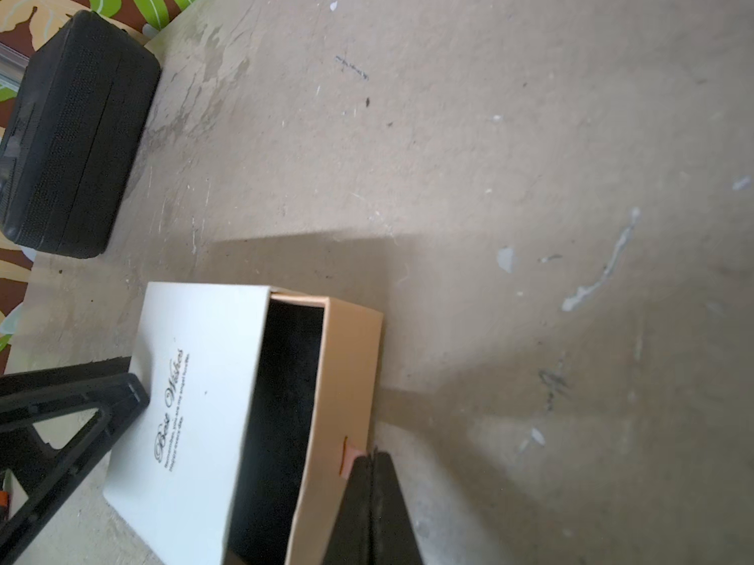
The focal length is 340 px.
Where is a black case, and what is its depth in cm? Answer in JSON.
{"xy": [70, 141], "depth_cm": 27.3}
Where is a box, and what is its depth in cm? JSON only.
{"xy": [254, 361], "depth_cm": 10.9}
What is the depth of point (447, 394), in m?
0.108
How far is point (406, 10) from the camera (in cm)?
15.1
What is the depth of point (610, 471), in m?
0.082
